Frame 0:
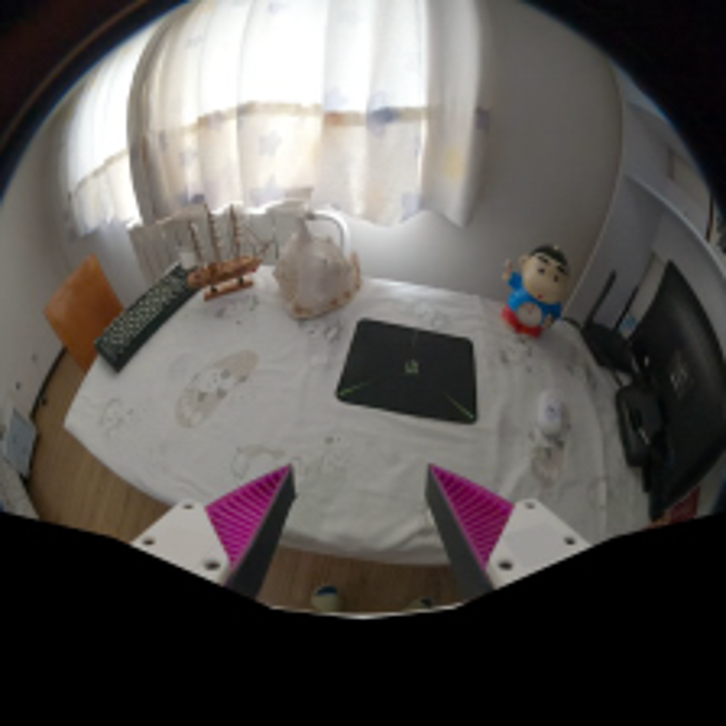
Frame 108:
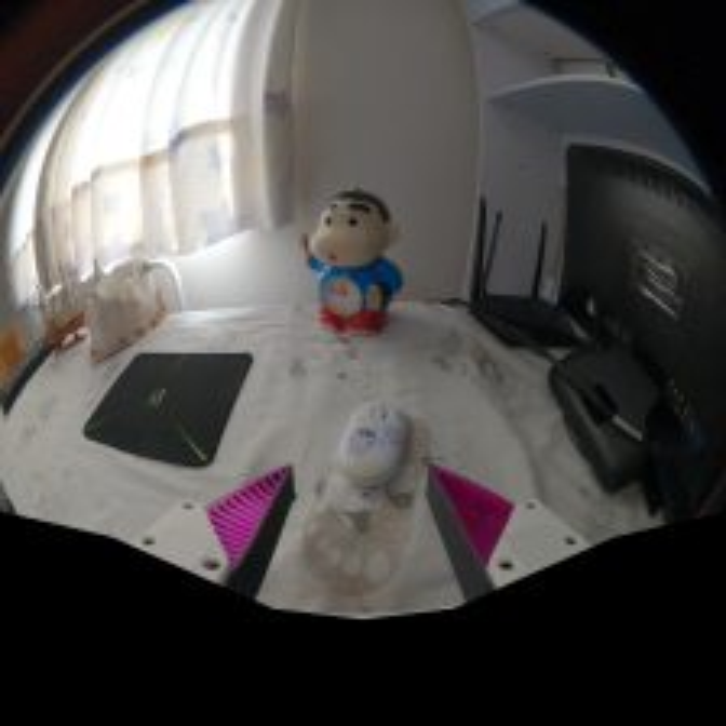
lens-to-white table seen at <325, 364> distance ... 38.8 cm
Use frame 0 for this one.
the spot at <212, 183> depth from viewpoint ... 65.9 cm
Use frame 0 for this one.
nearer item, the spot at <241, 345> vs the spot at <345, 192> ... the spot at <241, 345>
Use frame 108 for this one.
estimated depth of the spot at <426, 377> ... 37.2 cm
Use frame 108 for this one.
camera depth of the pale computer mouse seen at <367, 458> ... 24.4 cm
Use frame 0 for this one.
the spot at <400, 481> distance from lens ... 39.4 cm
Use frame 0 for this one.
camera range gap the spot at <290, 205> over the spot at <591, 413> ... 27.6 cm
